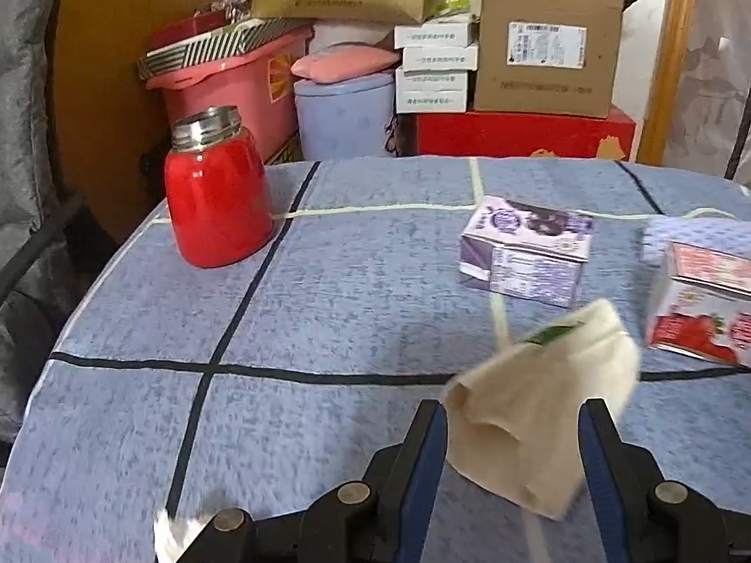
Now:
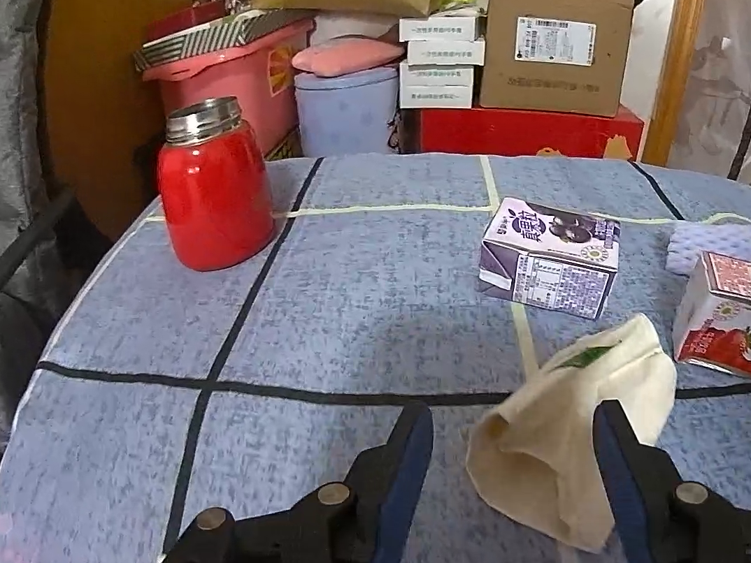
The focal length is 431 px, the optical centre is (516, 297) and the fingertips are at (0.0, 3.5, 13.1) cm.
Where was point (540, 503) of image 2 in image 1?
[504, 470]
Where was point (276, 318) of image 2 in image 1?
[273, 308]
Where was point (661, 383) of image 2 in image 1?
[624, 364]
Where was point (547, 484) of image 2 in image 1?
[511, 453]
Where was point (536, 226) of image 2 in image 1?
[512, 221]
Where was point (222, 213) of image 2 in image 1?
[223, 215]
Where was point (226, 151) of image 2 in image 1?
[227, 157]
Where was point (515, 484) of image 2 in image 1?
[481, 452]
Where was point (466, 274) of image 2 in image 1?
[449, 267]
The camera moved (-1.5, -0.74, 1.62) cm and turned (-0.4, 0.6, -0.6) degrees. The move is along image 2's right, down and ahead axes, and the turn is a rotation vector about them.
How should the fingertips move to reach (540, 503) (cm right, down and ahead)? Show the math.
In image 1: (504, 470)
Lens distortion: large, but it has little effect on this depth
Corrected for the turn = (504, 470) rotated by (0.4, -0.6, 0.6) degrees = (498, 466)
Shift in x = 498 - 540 = -42 px
Pixels from centre = 498 - 516 = -18 px
Depth = (focal length * move right - pixels from centre * move ahead) / shift = (431 * (-1.5) - (-18) * 1.62) / (-42) = (-646.5 - (-29.16)) / (-42) = -617.34 / (-42) = 14.7 cm
Right of the camera ≈ 0.9 cm
Down from the camera ≈ 7.6 cm
From the fingertips = (right, down, depth) - fingertips = (0.9, 7.6, 14.7) - (0.0, 3.5, 13.1) = (0.9, 4.1, 1.6) cm
If I closed now, would that point be between the fingertips? no
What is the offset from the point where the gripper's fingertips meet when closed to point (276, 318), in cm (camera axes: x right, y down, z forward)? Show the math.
In image 1: (273, 308)
Lens distortion: large, but it has little effect on this depth
Corrected for the turn = (273, 308) rotated by (0.4, -0.6, 0.6) degrees = (267, 302)
Shift in y = 302 - 318 = -16 px
Pixels from centre = 302 - 297 = 5 px
Depth = (focal length * move down - pixels from centre * move ahead) / shift = (431 * (-0.74) - 5 * 1.62) / (-16) = (-318.94 - 8.1) / (-16) = -327.04 / (-16) = 20.4 cm
Right of the camera ≈ -12.8 cm
Down from the camera ≈ 1.1 cm
From the fingertips = (right, down, depth) - fingertips = (-12.8, 1.1, 20.4) - (0.0, 3.5, 13.1) = (-12.8, -2.4, 7.3) cm
If I closed now, would that point be between the fingertips? no
